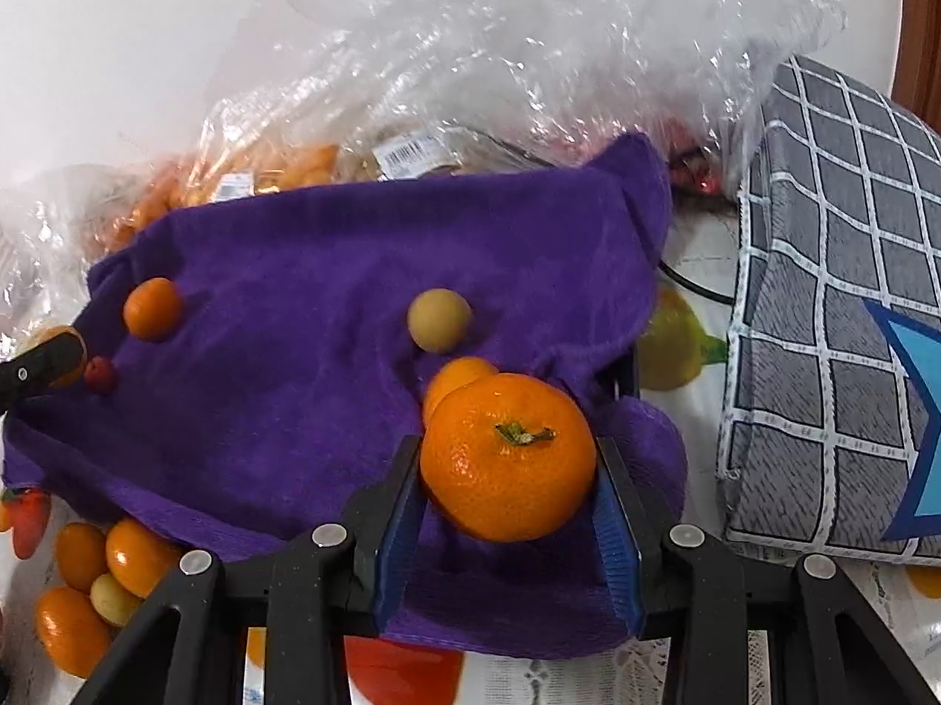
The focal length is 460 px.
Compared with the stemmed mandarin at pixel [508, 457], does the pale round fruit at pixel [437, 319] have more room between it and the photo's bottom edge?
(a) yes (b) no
(a) yes
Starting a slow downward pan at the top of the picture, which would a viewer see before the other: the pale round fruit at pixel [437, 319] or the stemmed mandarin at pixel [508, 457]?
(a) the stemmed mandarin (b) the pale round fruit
(b) the pale round fruit
